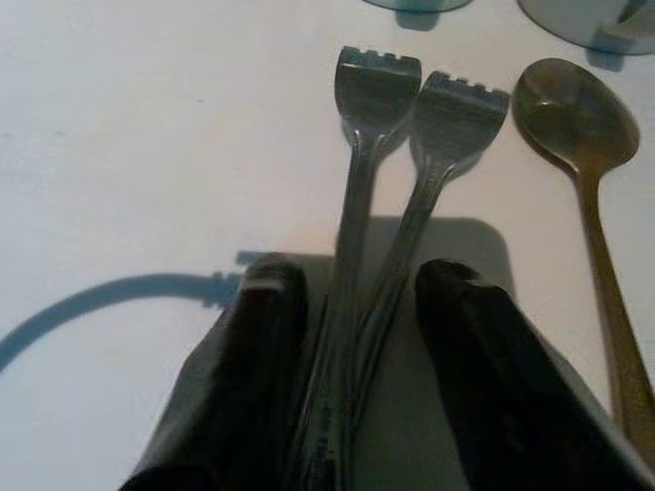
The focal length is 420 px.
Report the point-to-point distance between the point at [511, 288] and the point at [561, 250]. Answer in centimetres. Just about 2.2 centimeters.
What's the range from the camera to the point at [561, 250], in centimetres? The depth is 11.3 centimeters.
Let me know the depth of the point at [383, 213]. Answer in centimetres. It's roughly 11.8 centimeters from the lens.
